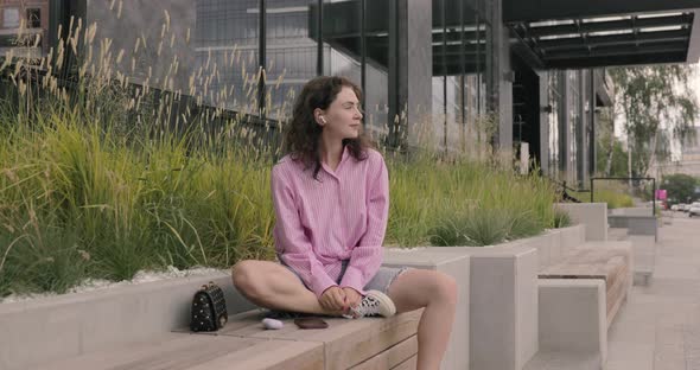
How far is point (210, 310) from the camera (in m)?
2.656
